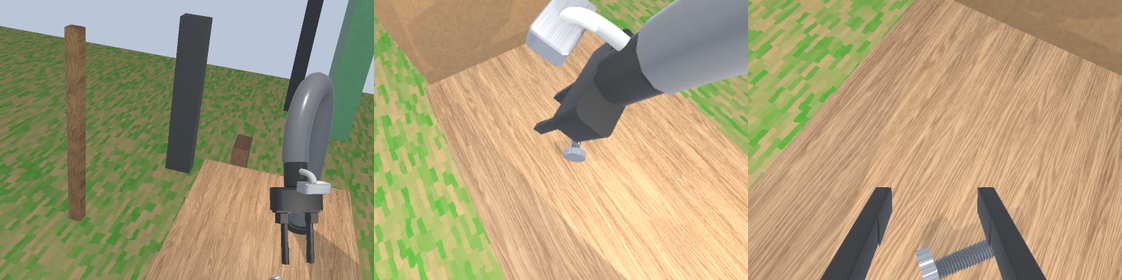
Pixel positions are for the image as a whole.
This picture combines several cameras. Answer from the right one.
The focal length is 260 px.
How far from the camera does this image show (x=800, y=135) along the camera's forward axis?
34.1 cm

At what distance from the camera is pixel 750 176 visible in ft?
3.444

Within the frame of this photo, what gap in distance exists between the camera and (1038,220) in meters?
0.317

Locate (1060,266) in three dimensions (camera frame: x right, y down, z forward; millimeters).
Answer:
(143, 144, 299)

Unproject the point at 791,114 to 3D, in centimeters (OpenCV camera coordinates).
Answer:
(-64.7, -11.3, 116.5)

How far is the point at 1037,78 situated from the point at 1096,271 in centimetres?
26.4

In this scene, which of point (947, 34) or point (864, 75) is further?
point (947, 34)

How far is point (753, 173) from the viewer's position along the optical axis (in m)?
1.056

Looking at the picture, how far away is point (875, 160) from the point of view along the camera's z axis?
0.334 meters

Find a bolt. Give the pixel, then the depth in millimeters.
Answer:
[951, 261], 265 millimeters

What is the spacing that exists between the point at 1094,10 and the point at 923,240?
0.527 metres

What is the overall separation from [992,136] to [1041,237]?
0.452ft

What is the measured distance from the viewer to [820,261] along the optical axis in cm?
28.6

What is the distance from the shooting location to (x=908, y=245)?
0.977ft

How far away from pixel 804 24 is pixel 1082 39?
1.357 meters

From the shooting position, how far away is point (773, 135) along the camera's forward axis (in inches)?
44.25
